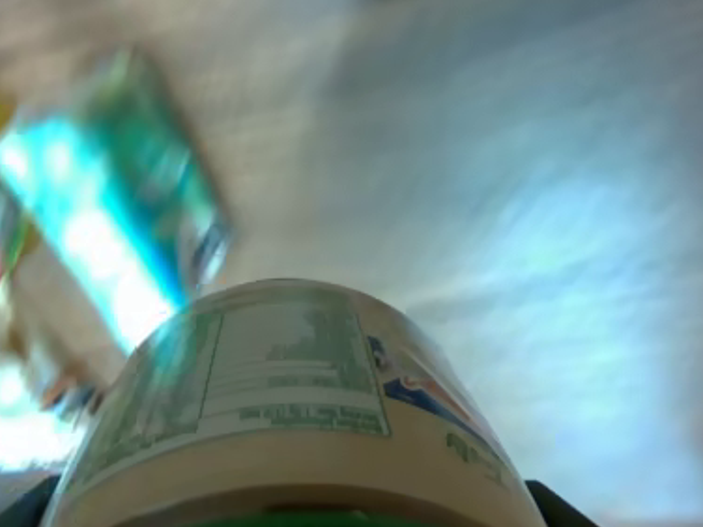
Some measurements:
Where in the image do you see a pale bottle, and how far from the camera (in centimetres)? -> 268,421, 6.9 centimetres
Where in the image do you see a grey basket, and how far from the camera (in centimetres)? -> Not in view.
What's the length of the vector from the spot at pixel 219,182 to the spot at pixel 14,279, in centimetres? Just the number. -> 13.4
